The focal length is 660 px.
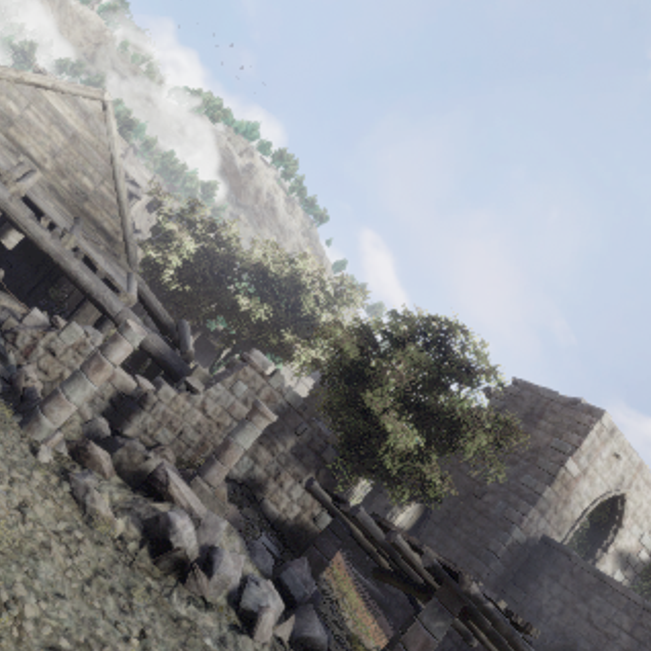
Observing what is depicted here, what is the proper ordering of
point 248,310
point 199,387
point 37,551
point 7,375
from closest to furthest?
point 37,551 < point 7,375 < point 199,387 < point 248,310

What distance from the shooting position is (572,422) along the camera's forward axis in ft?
82.8

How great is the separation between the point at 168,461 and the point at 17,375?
413 cm

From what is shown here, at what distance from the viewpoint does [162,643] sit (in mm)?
9797

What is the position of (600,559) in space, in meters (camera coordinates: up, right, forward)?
(-7.86, 9.35, 25.93)

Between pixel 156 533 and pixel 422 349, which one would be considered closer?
pixel 156 533

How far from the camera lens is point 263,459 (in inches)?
697

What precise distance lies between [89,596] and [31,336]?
6.85 m

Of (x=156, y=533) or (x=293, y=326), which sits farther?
(x=293, y=326)

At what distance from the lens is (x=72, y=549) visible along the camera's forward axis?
9844 mm

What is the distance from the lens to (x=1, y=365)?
12.9m

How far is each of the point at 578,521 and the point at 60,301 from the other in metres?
21.9

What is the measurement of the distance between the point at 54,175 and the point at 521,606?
19797 mm

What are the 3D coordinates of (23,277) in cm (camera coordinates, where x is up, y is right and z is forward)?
(142, -874, 1791)

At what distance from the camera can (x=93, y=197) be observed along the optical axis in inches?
726

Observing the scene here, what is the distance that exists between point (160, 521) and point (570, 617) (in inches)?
606

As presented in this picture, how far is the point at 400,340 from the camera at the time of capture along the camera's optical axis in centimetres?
1985

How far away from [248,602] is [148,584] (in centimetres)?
190

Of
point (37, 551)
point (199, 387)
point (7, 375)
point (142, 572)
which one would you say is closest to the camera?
point (37, 551)

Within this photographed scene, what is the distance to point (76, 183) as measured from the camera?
18.2 metres

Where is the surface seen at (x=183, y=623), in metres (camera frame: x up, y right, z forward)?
(-4.45, -2.27, 10.64)

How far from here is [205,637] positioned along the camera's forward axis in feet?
35.3

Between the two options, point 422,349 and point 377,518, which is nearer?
point 377,518
